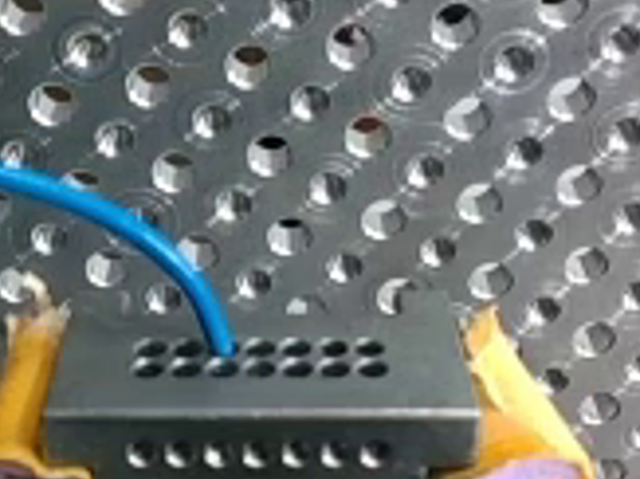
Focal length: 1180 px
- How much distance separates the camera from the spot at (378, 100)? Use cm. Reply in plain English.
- From the lens, the spot at (378, 100) is about 23.4 cm away.
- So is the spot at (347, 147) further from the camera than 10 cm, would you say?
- Yes.
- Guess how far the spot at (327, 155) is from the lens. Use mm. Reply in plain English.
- The estimated depth of the spot at (327, 155) from the camera is 239 mm.
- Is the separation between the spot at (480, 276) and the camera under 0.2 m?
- No.
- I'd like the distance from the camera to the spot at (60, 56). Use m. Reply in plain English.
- The range from the camera to the spot at (60, 56) is 0.225 m.
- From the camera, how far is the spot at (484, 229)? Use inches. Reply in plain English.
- The spot at (484, 229) sits 9.9 in from the camera.
